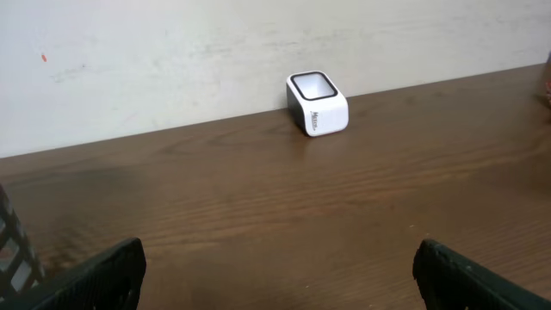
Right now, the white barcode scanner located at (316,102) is forty-three centimetres from the gripper tips.
